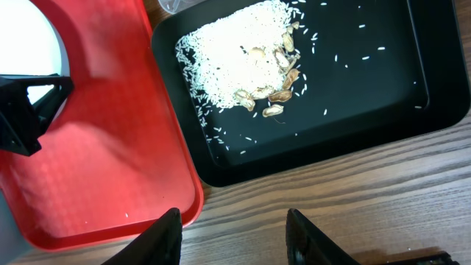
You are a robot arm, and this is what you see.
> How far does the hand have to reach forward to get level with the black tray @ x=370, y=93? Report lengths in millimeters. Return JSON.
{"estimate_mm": 180}
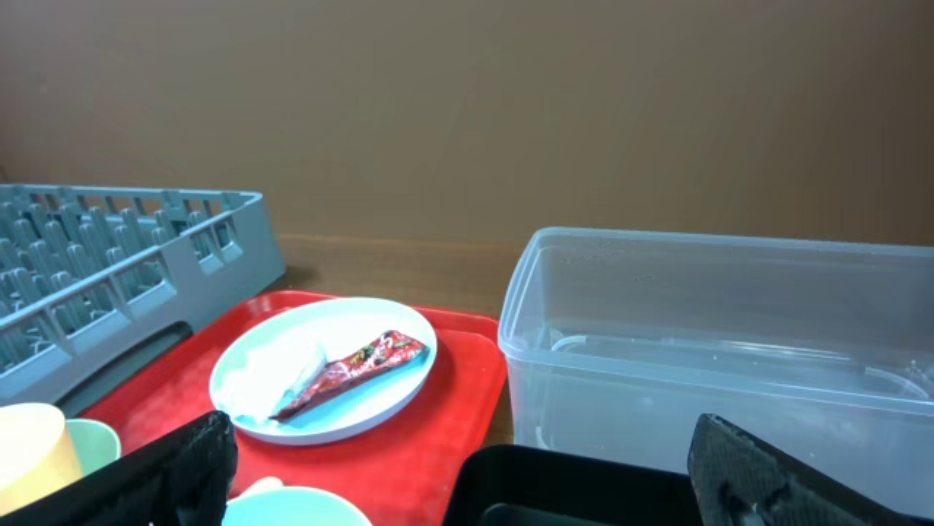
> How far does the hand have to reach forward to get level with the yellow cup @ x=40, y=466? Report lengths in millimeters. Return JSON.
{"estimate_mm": 89}
